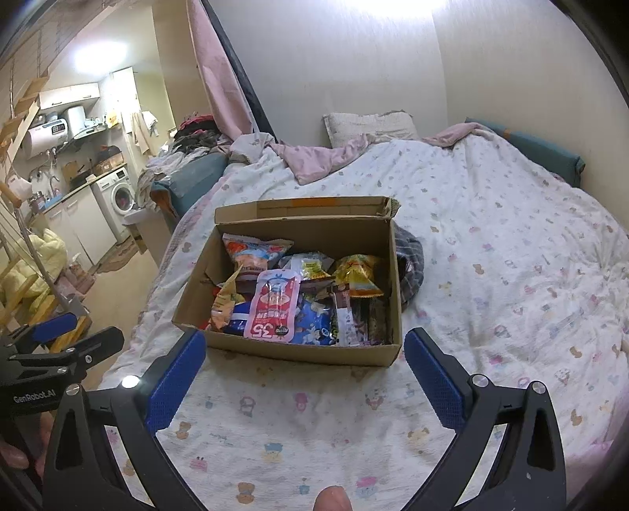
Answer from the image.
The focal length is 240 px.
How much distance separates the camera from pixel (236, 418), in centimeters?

24.6 centimeters.

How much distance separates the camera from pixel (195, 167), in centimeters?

69.1 centimeters.

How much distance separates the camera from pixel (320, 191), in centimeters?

74.0 centimeters.

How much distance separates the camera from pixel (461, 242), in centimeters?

41.4 centimeters.

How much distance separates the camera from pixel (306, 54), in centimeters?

121.8 centimeters.

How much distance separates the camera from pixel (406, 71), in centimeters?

122.7 centimeters.

